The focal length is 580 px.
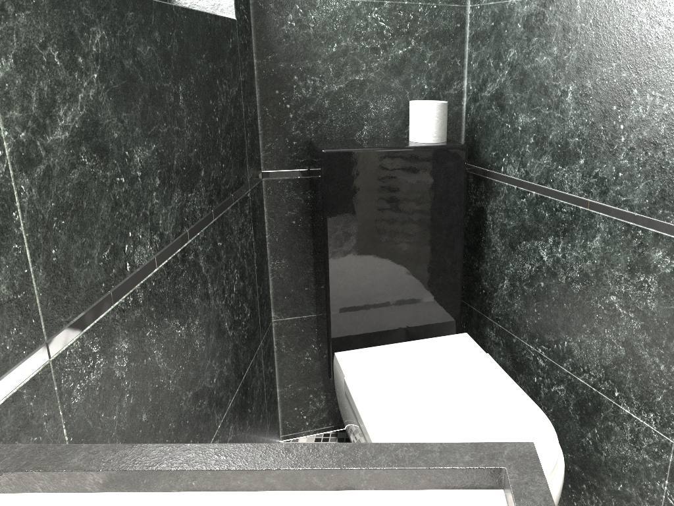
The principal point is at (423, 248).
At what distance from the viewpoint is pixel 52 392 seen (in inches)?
30.8

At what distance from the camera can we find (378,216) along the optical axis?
1873 mm

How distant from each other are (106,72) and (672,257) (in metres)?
1.25

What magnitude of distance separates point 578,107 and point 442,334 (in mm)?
934

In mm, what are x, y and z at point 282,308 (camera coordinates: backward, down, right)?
(-2111, 220, -516)

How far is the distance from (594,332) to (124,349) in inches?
48.3

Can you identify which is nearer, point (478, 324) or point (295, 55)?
point (295, 55)

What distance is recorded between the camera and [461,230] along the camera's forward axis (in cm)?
199

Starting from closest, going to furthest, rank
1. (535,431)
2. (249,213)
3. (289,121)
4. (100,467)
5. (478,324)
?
1. (100,467)
2. (535,431)
3. (249,213)
4. (289,121)
5. (478,324)

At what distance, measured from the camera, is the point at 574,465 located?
184 cm

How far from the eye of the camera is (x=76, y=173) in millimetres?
836

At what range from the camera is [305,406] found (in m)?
2.27

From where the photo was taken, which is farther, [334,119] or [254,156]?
[334,119]

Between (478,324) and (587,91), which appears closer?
(587,91)

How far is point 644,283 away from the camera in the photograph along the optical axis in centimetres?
149

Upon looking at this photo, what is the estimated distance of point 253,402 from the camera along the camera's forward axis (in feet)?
6.07

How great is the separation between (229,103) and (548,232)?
1.01 meters

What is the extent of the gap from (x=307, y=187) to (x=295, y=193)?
0.05 meters

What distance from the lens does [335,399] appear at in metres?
2.30

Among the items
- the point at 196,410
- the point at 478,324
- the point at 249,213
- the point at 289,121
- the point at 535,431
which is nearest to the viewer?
the point at 196,410

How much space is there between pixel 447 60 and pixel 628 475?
4.79 feet

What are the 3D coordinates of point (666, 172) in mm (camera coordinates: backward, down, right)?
(-1386, -182, 586)

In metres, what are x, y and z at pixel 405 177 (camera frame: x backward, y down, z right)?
(-1.86, -0.23, -0.06)
